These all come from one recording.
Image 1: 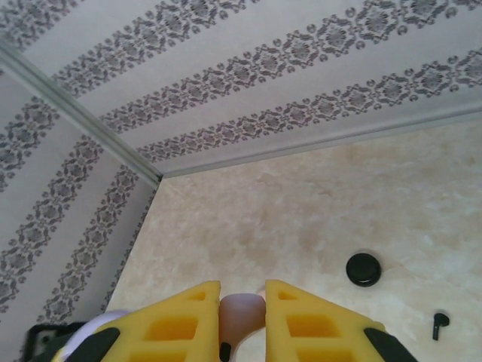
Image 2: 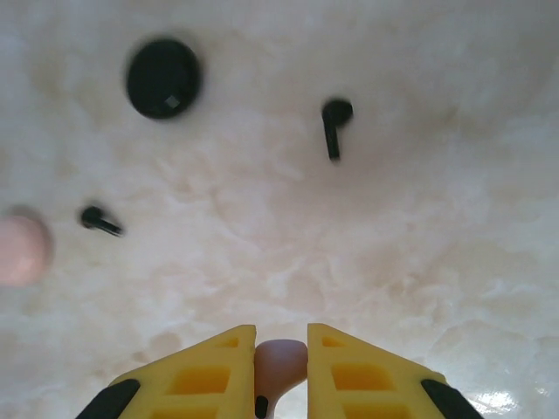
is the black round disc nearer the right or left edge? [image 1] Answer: right
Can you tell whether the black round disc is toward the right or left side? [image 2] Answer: left
